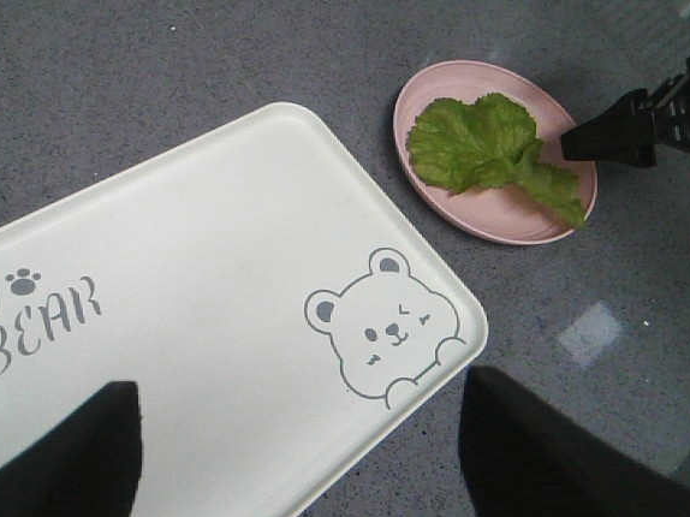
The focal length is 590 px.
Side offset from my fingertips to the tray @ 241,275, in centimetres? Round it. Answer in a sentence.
To line the gripper up with the tray @ 241,275, it needs to move 4 cm to the left.
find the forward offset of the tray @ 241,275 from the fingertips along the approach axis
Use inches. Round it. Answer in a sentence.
The fingertips would draw level with the tray @ 241,275 after a forward move of 12 in.
